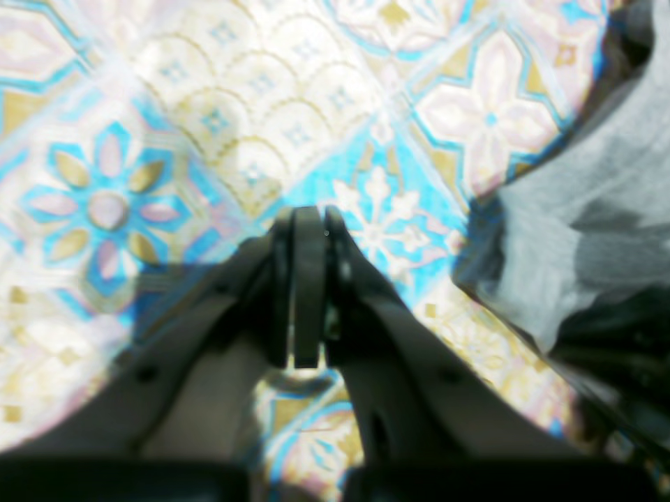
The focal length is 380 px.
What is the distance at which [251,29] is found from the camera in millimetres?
174

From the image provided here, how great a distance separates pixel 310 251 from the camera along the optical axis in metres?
0.093

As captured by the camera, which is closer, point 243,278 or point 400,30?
point 243,278

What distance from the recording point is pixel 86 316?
0.161 m

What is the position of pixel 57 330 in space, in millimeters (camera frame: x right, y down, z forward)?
(-123, 36, 158)

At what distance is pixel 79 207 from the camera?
158mm

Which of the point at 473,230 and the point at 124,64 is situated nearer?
the point at 124,64

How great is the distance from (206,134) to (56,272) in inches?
3.55

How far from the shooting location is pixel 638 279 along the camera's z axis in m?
0.225

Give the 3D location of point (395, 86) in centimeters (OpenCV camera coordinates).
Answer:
(3.0, -8.3, 19.4)

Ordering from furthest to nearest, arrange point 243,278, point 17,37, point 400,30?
point 400,30
point 17,37
point 243,278

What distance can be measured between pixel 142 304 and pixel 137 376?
0.120m

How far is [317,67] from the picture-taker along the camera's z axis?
183 mm

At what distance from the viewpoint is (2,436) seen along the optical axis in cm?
15.4

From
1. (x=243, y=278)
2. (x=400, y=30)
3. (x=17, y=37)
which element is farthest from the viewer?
(x=400, y=30)

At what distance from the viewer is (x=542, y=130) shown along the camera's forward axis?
0.220 m

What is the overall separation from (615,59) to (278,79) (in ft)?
0.649

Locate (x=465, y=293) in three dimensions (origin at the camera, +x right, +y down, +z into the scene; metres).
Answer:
(0.071, 0.024, 0.213)

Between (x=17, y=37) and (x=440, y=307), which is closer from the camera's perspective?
(x=17, y=37)

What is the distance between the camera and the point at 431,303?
0.681 feet

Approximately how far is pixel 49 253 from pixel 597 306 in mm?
280

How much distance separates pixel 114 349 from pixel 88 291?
2.9 centimetres

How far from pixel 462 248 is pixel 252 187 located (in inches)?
4.59
